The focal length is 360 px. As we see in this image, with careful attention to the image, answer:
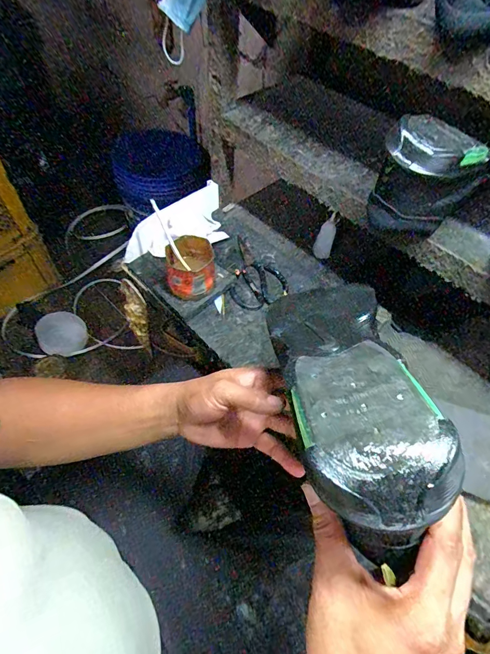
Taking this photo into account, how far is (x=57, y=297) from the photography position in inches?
49.88

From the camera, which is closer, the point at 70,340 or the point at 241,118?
the point at 241,118

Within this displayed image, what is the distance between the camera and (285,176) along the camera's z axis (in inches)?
23.14

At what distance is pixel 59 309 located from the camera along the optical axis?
49.55 inches

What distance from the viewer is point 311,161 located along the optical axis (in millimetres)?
567

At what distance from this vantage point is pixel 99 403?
391mm

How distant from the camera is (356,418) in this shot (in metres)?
0.224

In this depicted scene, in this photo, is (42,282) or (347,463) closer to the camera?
(347,463)

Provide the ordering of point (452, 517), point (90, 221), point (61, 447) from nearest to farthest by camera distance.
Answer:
point (452, 517) → point (61, 447) → point (90, 221)

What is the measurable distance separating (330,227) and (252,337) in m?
0.252

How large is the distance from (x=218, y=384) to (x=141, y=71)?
59.0 cm

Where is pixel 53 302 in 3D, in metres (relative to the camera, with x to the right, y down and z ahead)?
(-0.664, -0.084, 1.264)

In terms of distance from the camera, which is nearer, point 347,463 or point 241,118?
point 347,463

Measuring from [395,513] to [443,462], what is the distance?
0.037 m

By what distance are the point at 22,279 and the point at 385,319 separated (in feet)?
3.847

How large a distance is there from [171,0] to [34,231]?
2.908 ft

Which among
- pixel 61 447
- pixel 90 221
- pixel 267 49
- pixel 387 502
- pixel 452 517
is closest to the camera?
pixel 387 502

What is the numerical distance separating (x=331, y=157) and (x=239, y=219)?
26.1 centimetres

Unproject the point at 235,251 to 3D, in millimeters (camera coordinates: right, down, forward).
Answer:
(-19, -147, 715)

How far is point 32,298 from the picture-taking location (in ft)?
4.128

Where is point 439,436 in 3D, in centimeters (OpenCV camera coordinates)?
(10.7, 6.0, 20.1)

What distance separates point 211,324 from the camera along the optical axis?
2.053 ft

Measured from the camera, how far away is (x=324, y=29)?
49.5 cm
